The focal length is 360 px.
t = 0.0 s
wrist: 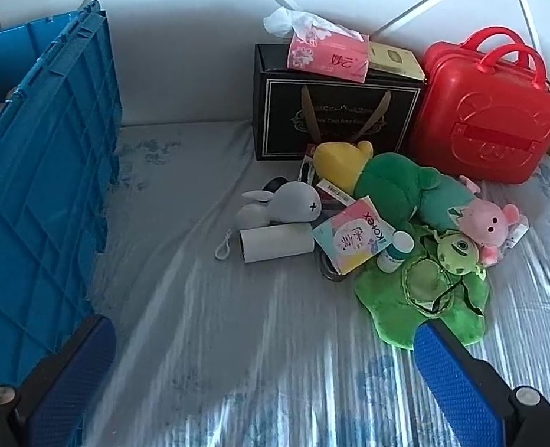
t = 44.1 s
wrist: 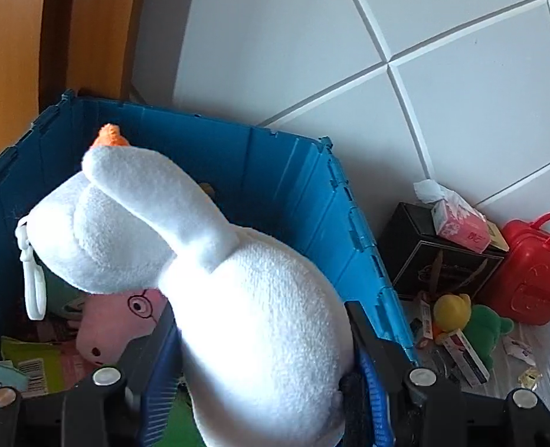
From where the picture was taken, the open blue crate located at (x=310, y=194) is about 0.51 metres away.
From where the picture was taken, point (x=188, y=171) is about 0.53 metres away.
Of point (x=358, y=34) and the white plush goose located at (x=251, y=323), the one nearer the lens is the white plush goose located at (x=251, y=323).
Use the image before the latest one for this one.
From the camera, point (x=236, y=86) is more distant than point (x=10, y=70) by 0.23 metres.
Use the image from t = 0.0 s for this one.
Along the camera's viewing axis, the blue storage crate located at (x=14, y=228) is 0.21 metres out.
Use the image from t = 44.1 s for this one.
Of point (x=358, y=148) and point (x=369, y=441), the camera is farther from point (x=358, y=148).
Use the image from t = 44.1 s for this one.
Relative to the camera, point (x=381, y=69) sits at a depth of 0.58 metres.
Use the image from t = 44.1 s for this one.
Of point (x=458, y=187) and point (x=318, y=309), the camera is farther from point (x=458, y=187).
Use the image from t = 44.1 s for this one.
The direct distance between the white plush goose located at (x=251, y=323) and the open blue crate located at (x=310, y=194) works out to 0.43 metres.
